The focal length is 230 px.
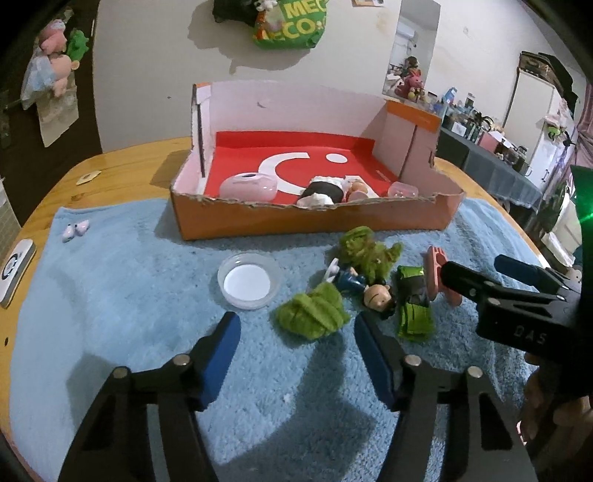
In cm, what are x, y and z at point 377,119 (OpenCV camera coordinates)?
(13.0, -22.4, 30.5)

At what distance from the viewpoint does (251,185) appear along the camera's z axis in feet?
0.578

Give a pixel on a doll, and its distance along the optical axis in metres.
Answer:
[326, 191], 0.195 metres

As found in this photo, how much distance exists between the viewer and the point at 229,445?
80mm

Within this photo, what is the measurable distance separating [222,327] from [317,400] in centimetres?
6.2

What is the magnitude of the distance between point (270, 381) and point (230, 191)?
5.67 inches

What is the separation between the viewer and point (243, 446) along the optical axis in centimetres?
8.1

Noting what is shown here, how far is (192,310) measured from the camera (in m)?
0.129

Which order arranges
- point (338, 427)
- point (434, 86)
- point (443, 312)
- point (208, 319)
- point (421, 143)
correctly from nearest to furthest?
point (338, 427)
point (208, 319)
point (443, 312)
point (421, 143)
point (434, 86)

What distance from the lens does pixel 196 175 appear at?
20.2 centimetres

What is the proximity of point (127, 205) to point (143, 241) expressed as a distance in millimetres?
74

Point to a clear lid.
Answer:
(247, 284)

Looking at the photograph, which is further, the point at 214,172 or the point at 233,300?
the point at 214,172

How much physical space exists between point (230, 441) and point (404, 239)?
21.1 centimetres

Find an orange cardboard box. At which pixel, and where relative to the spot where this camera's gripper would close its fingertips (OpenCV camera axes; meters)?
(315, 222), offset (0.014, -0.061, 0.040)

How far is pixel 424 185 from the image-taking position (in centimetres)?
25.1

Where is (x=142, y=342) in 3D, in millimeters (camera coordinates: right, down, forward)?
(-94, 52, 108)

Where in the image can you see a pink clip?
(437, 270)

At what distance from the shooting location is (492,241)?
23.0 cm

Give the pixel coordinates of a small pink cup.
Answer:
(403, 191)

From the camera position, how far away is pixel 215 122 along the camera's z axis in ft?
0.870

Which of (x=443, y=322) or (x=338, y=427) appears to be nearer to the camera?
(x=338, y=427)

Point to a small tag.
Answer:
(86,178)
